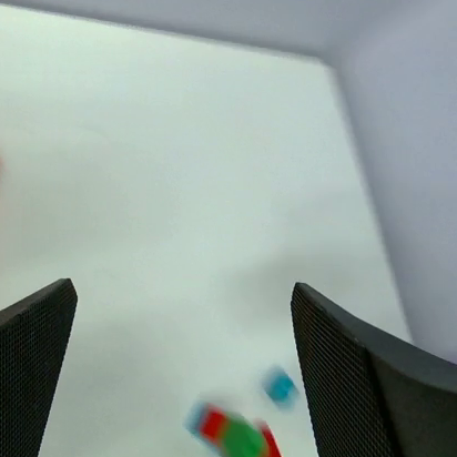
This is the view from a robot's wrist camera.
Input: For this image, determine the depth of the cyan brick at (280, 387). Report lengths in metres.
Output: 0.555 m from the camera.
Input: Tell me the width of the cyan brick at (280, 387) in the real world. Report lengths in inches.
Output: That'd be about 1.5 in.
